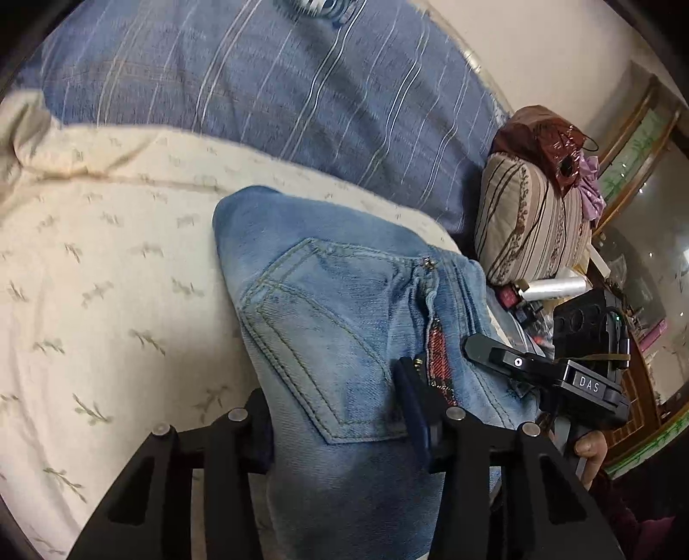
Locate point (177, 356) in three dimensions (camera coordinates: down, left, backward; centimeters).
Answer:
(3.6, 9.7, -13.0)

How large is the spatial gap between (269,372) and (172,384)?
71 mm

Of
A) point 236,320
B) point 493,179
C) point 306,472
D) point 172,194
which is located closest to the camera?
point 306,472

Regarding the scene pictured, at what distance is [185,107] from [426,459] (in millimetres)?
408

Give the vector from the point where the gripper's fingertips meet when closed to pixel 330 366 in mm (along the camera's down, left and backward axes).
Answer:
(-5, 5, 23)

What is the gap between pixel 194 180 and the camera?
22.9 centimetres

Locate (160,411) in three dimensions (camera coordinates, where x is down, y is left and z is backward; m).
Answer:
(0.062, 0.097, -0.106)

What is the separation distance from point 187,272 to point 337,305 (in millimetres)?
119

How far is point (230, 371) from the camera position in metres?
0.144

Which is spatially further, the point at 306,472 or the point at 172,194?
the point at 172,194

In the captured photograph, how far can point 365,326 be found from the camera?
0.127 metres

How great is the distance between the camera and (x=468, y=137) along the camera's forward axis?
499 millimetres

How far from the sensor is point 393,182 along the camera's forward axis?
1.538 ft

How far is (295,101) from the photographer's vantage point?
30.3cm

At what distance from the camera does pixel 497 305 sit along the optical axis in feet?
1.844

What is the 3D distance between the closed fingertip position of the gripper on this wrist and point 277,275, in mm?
55

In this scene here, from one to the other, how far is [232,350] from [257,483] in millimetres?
82

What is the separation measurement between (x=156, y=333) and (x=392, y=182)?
1.516ft

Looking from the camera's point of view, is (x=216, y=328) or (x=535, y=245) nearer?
(x=216, y=328)

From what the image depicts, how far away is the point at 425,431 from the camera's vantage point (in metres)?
0.074

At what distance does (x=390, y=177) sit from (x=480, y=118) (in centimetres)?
33.7

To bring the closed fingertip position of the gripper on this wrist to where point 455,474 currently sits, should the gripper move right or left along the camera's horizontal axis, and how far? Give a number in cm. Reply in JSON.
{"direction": "right", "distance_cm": 2.9}

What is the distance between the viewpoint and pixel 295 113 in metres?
0.314

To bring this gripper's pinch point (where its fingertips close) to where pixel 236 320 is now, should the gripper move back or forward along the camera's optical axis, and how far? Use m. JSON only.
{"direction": "forward", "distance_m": 0.037}

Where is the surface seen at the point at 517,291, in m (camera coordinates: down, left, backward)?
(-0.008, -0.439, -0.564)

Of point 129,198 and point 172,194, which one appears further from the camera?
point 172,194

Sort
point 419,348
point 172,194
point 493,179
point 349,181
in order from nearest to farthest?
point 419,348
point 172,194
point 349,181
point 493,179
